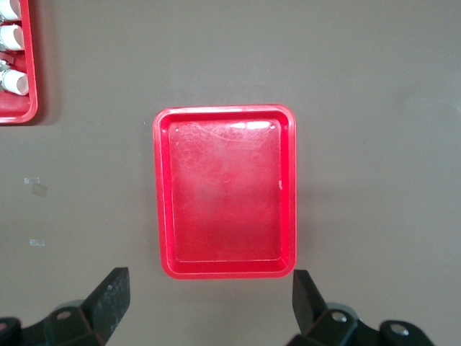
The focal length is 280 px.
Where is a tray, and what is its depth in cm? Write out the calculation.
Position in the image: (225, 192)
Endpoints: (223, 106), (229, 278)
Size in the image = sqrt((229 - 223)^2 + (278 - 106)^2) = 172 px
Physical size ≈ 33.2 cm
Distance from the camera = focal length * physical size / size in the image = 280 * 33.2 / 172 = 54.0 cm
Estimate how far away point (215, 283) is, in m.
0.582
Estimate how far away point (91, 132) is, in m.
0.553
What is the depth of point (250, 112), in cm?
52.2
